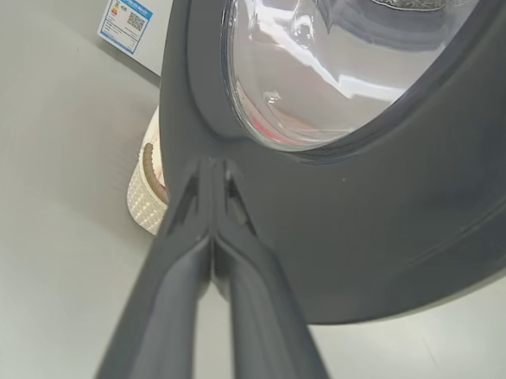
Q: How far off is the blue label sticker @ (125, 24) from whoever took this picture?
A: about 0.611 metres
Q: Before I pick it up, is the blue label sticker @ (125, 24) wider than 0.027 metres?
A: yes
